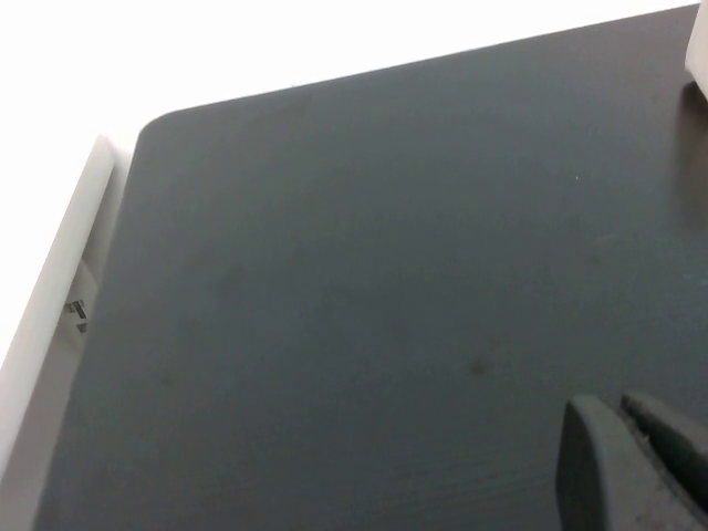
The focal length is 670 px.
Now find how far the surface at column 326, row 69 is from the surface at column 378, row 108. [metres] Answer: 0.104
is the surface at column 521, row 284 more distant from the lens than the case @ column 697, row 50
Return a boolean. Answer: false
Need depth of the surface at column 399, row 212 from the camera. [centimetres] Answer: 41.9
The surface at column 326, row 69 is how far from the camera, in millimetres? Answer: 598
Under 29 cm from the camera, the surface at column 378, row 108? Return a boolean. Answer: false
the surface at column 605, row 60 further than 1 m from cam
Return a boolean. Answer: false
